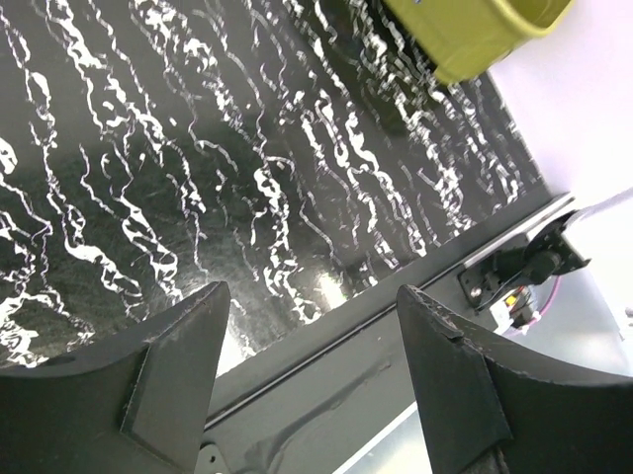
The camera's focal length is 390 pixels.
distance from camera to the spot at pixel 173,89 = 468 mm
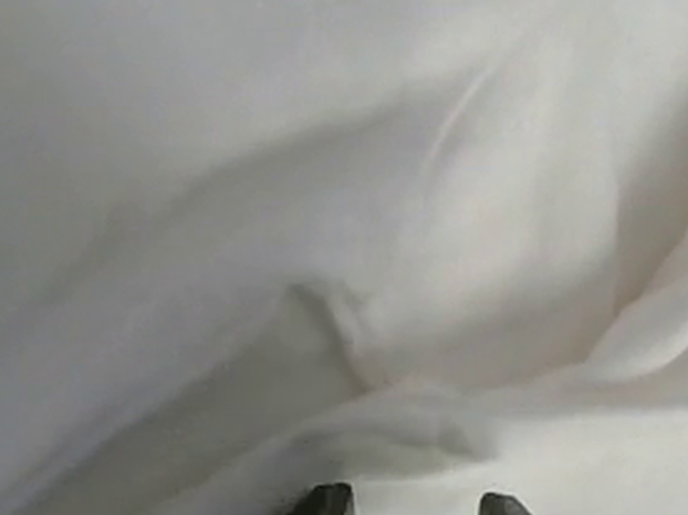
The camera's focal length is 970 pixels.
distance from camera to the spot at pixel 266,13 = 120 mm
